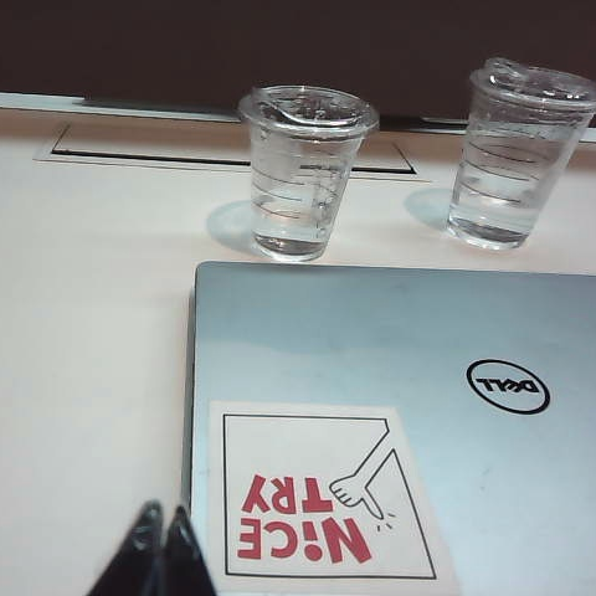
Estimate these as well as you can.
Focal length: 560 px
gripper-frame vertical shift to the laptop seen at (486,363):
Down by 10.0 centimeters
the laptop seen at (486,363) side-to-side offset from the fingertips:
Right by 15.1 centimeters
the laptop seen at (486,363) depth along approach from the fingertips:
18.9 centimeters
